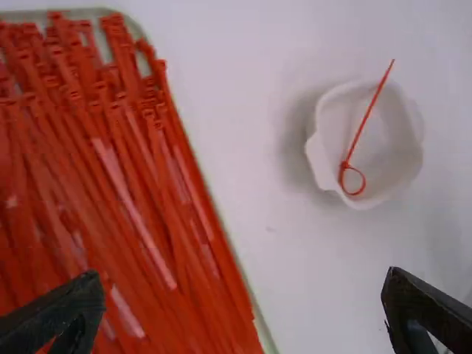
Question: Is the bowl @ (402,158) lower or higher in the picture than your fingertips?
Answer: higher

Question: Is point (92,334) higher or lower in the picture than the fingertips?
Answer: lower

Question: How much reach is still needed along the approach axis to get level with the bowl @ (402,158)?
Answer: 31.0 cm

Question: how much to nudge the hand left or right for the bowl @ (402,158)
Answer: 22.8 cm right

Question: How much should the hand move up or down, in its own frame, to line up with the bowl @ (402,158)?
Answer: 8.0 cm down

